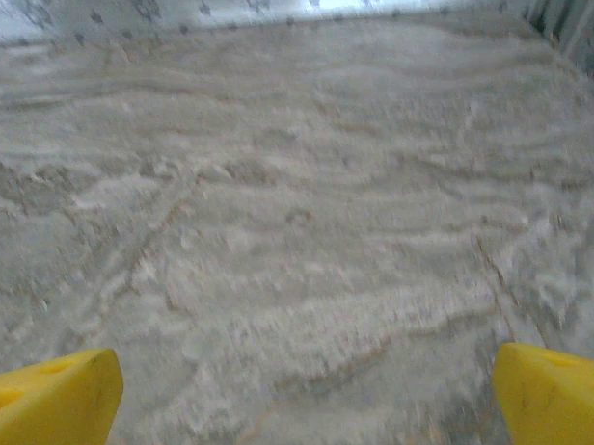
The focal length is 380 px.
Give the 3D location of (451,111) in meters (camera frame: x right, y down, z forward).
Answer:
(0.112, -0.081, 0.270)

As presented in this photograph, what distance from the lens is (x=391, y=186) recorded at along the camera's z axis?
0.737ft

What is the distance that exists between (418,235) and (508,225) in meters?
0.050

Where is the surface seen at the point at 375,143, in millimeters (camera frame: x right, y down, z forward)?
(53, -53, 251)

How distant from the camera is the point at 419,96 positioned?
0.284 metres

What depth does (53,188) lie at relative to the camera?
246 millimetres

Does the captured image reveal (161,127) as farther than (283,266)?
Yes

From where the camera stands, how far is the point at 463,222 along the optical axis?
7.99 inches

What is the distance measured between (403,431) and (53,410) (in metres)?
0.117

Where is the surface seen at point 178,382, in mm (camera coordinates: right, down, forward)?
(-50, 67, 158)

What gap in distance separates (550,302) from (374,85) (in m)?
0.203

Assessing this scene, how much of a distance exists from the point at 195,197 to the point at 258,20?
0.749ft

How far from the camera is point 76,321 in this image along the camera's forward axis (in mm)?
181

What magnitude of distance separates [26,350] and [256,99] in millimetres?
219

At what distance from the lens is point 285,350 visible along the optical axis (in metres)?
0.164

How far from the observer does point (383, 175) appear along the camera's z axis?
0.231 metres

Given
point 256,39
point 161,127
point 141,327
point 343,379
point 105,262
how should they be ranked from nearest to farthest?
point 343,379 < point 141,327 < point 105,262 < point 161,127 < point 256,39

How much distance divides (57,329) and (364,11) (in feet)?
1.193

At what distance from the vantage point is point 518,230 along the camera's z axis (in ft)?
0.646

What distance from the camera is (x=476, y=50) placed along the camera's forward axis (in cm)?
31.7

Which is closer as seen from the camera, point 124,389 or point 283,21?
point 124,389

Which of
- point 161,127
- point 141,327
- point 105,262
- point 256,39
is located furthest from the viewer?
point 256,39

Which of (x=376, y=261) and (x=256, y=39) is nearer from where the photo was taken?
(x=376, y=261)
